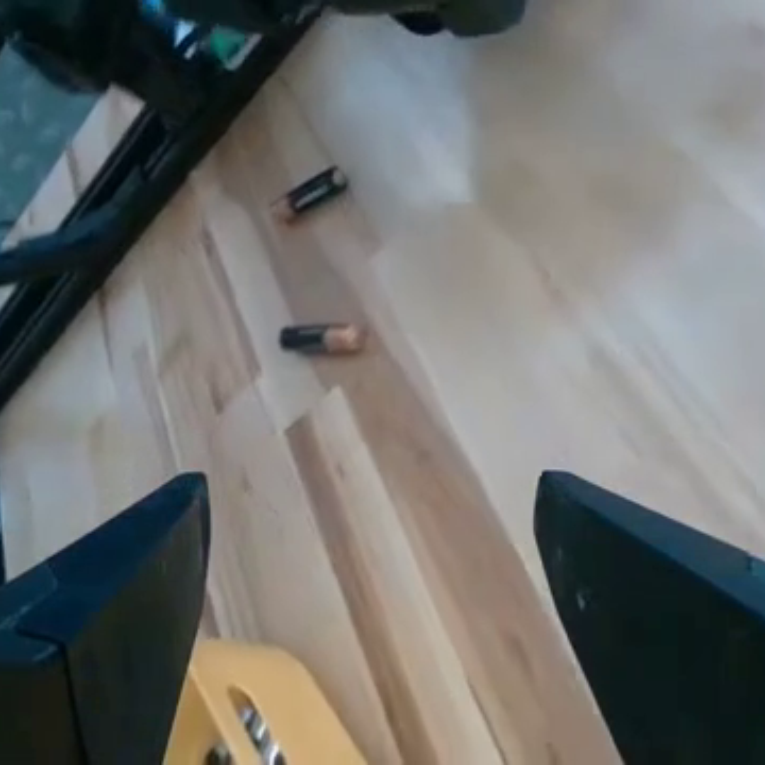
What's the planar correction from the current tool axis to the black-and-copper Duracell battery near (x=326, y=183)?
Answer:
Left: 5mm, then up: 25mm.
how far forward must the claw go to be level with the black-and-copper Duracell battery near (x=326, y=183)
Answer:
About 296mm.
